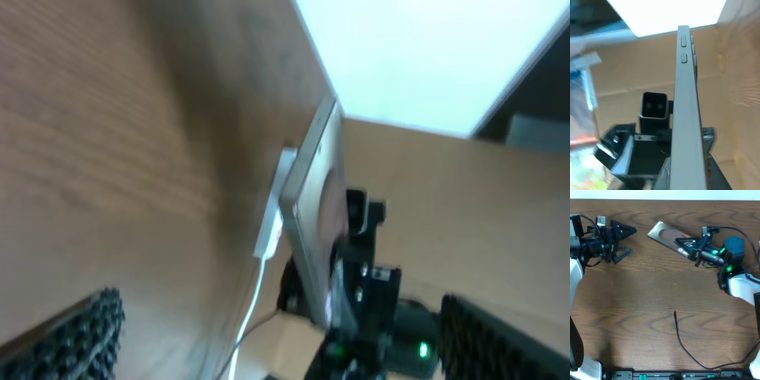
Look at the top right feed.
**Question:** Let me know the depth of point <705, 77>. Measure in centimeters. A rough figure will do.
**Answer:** Close to 87 centimeters.

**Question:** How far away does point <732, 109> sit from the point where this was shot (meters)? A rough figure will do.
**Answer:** It's about 0.79 meters away.

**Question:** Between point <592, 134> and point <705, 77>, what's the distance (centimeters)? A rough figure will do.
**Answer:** approx 57 centimeters

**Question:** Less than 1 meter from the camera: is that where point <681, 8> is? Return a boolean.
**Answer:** True

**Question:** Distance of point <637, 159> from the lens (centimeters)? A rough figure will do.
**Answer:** Somewhere near 28 centimeters.

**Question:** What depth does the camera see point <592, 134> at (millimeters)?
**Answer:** Roughly 932 millimeters from the viewpoint.

